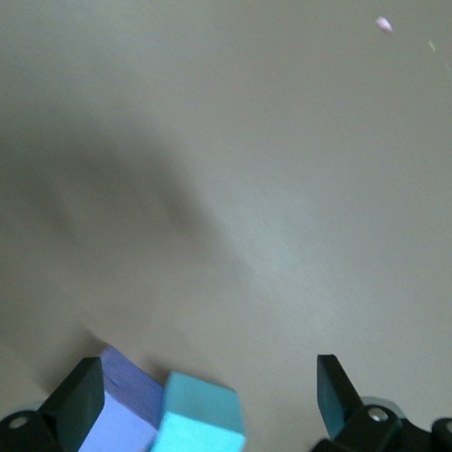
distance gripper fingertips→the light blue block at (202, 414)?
~5.4 in
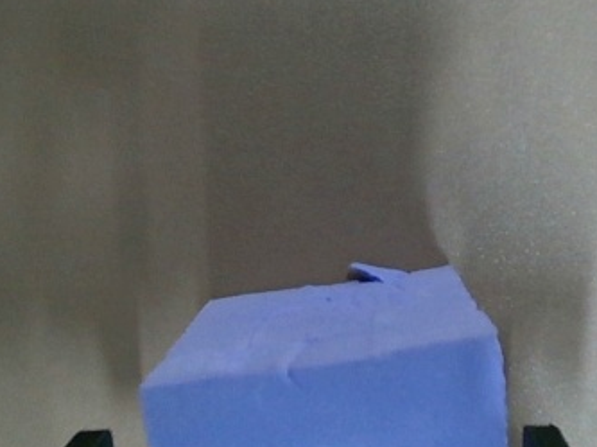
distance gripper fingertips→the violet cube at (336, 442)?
~2.0 in
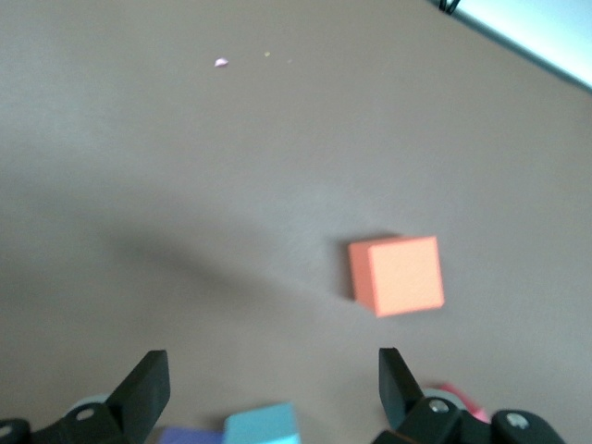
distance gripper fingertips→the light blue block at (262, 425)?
~7.7 in
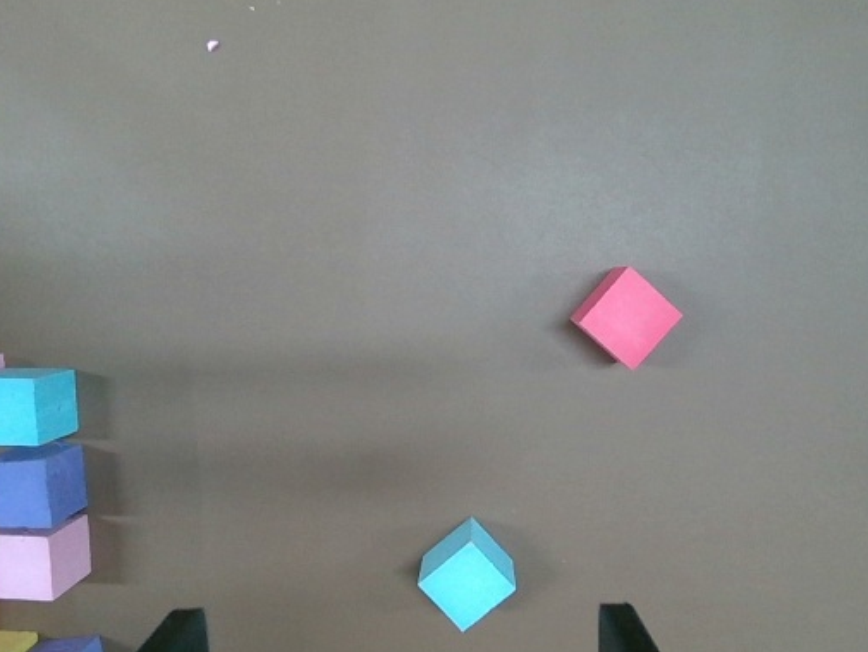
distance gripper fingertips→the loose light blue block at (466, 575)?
~16.4 in
